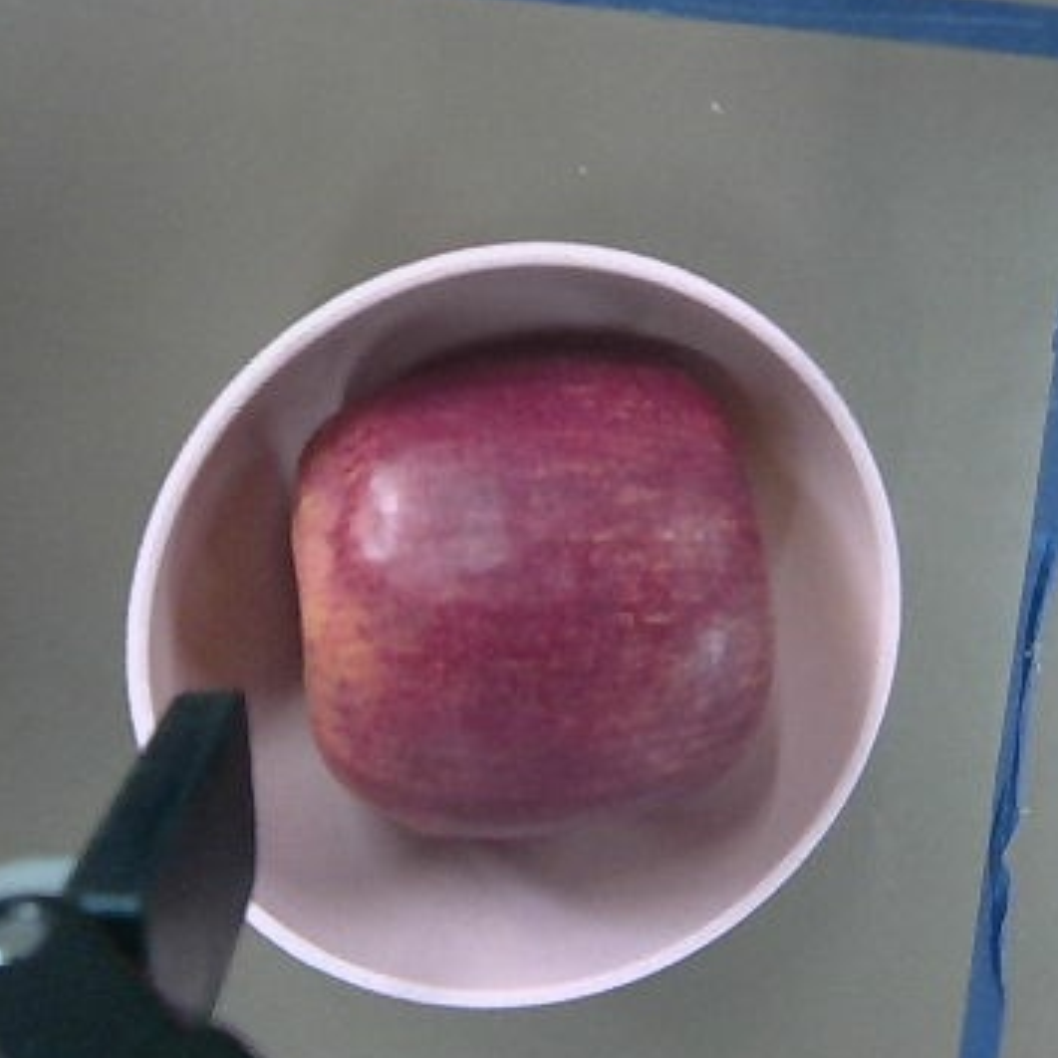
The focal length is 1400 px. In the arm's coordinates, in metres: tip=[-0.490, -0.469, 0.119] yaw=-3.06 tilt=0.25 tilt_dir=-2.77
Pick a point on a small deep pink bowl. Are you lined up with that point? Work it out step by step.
Small deep pink bowl: at (563, 916)
Where the gripper would land: (581, 627)
Gap right in the picture ≈ 0.003 m
Gap up in the picture ≈ -0.059 m
Picture right, in the arm's axes = (cos(yaw), sin(yaw)) = (cos(-3.06), sin(-3.06)) = (-0.997, -0.082)
Picture up, in the arm's axes = (-sin(yaw), cos(yaw)) = (0.082, -0.997)
Move = gap right * picture right + gap up * picture up = 0.003 * (-0.997, -0.082) + (-0.059) * (0.082, -0.997) = (-0.008, 0.059) m
New position = tip + move = (-0.490, -0.469) + (-0.008, 0.059) = (-0.498, -0.410) m
Distance to move = sqrt((-0.008)^2 + 0.059^2) = 0.060 m
Lined up (within 0.02 m)? 0.060 >= 0.02, so no
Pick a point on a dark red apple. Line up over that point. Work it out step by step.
Dark red apple: at (530, 566)
Where the gripper would land: (581, 627)
Gap right in the picture ≈ -0.006 m
Gap up in the picture ≈ 0.010 m
Picture right, in the arm's axes = (cos(yaw), sin(yaw)) = (cos(-3.06), sin(-3.06)) = (-0.997, -0.082)
Picture up, in the arm's axes = (-sin(yaw), cos(yaw)) = (0.082, -0.997)
Move = gap right * picture right + gap up * picture up = -0.006 * (-0.997, -0.082) + 0.010 * (0.082, -0.997) = (0.007, -0.009) m
New position = tip + move = (-0.490, -0.469) + (0.007, -0.009) = (-0.483, -0.478) m
Distance to move = sqrt(0.007^2 + (-0.009)^2) = 0.011 m
Lined up before moving (within 0.02 m)? 0.011 < 0.02, so yes
